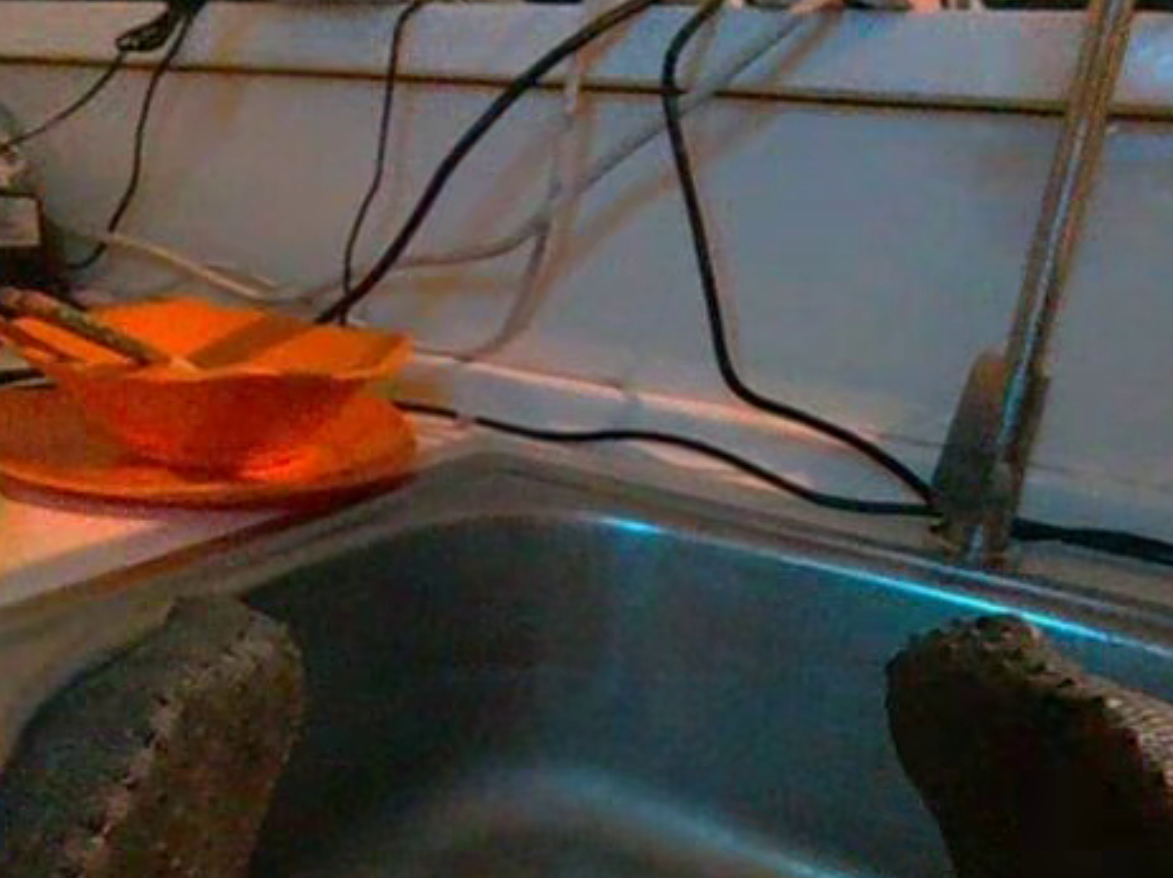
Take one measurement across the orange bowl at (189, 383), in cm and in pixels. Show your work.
Real span: about 13.5 cm
Edge pixels: (23, 355), (341, 409)
Span in pixels = sqrt((341 - 23)^2 + (409 - 355)^2) = 323 px
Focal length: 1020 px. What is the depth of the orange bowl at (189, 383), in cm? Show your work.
Depth = focal length * real span / span in pixels = 1020 * 13.5 / 323 = 42.6 cm
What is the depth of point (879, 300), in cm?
49.1
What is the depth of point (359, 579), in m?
0.432
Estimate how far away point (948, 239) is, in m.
0.468
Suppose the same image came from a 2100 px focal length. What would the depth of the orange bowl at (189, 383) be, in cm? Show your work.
Depth = focal length * real span / span in pixels = 2100 * 13.5 / 323 = 87.8 cm
